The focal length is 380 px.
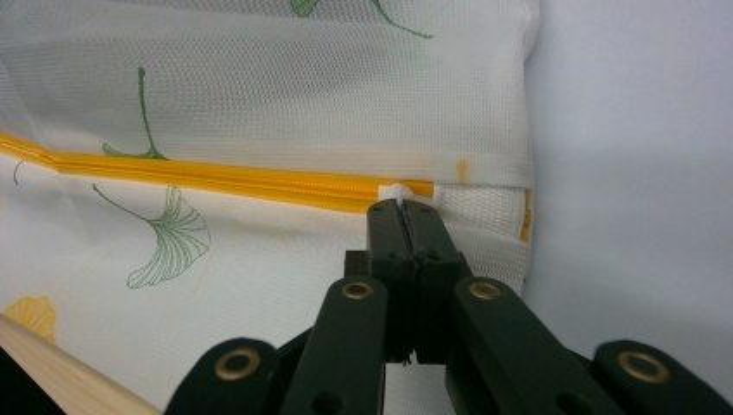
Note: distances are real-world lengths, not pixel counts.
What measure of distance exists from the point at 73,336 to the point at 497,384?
0.686 feet

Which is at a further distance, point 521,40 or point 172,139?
point 172,139

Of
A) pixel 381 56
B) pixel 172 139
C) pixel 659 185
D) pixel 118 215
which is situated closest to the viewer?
pixel 659 185

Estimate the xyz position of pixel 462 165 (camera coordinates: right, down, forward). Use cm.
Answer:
(2.7, -1.2, 10.5)

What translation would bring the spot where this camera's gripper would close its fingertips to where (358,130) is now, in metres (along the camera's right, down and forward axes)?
(-0.011, -0.032, 0.014)

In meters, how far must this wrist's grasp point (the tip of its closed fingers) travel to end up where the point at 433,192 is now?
0.015

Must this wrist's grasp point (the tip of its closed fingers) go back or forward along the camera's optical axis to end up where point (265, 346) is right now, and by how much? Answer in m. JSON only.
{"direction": "back", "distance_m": 0.054}

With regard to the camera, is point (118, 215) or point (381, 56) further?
point (118, 215)

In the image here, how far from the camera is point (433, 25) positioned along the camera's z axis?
0.447 feet

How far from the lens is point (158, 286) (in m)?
0.171

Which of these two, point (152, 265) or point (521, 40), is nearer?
point (521, 40)

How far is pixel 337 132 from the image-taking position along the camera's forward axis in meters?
0.130

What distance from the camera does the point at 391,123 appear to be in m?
0.121

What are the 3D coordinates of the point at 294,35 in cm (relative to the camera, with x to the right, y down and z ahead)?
(-2.6, -6.3, 13.7)

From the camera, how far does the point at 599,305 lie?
3.76 inches

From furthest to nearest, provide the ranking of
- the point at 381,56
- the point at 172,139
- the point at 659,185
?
the point at 172,139 → the point at 381,56 → the point at 659,185

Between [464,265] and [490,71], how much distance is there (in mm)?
79

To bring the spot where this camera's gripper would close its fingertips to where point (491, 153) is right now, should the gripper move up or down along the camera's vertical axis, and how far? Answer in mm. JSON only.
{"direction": "up", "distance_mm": 21}

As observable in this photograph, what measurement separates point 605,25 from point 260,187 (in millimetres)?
135

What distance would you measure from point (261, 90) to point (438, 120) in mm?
63

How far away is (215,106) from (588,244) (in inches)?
5.13

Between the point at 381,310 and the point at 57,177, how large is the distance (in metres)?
0.215

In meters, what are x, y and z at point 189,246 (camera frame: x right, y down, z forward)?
(-0.079, 0.018, 0.167)

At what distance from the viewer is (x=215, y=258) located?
161 mm

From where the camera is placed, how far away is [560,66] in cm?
12.6

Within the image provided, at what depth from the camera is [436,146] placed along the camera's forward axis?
0.112 metres

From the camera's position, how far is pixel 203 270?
16.3cm
